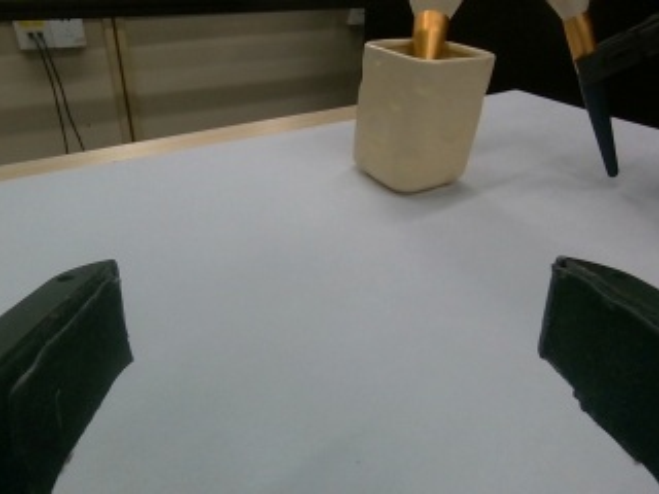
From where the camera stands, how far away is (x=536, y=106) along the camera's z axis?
25.19 inches

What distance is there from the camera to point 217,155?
16.63 inches

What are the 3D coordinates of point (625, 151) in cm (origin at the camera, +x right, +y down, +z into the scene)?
(31.8, -10.4, 51.2)

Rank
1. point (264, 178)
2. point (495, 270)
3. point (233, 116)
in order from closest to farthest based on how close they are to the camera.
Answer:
point (495, 270)
point (264, 178)
point (233, 116)

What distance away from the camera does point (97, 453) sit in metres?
0.17

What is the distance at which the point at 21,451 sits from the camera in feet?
0.18

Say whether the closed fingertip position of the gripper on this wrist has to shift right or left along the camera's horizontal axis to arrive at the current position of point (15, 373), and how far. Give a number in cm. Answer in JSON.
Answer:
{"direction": "left", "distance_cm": 4.1}

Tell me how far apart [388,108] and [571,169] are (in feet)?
0.72

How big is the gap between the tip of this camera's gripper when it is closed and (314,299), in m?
0.15

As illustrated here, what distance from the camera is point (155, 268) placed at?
27.5cm

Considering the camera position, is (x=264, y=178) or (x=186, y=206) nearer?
(x=186, y=206)

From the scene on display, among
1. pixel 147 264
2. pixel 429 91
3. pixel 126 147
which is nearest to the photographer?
pixel 147 264

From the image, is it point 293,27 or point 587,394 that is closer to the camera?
point 587,394

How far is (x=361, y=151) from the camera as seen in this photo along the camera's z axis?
39.7 cm

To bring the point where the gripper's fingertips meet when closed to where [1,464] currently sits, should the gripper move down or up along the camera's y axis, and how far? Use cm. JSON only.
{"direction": "down", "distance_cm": 2.1}

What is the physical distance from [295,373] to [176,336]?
0.07 meters

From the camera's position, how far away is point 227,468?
0.18 meters

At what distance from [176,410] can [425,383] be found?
118 mm

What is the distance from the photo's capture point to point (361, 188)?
38.8 centimetres

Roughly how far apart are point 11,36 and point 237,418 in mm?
1389

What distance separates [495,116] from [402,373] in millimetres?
461

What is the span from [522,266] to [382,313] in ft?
0.37

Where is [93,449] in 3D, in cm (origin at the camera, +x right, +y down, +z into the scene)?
(-9.7, 8.4, 17.5)

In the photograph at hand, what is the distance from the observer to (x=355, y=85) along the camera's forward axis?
6.464 ft

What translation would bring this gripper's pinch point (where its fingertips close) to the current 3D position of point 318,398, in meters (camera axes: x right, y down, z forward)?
(-0.005, 0.063, 0.094)

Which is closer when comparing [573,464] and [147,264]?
[573,464]

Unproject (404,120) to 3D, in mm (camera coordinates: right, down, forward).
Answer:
(56, -96, 346)
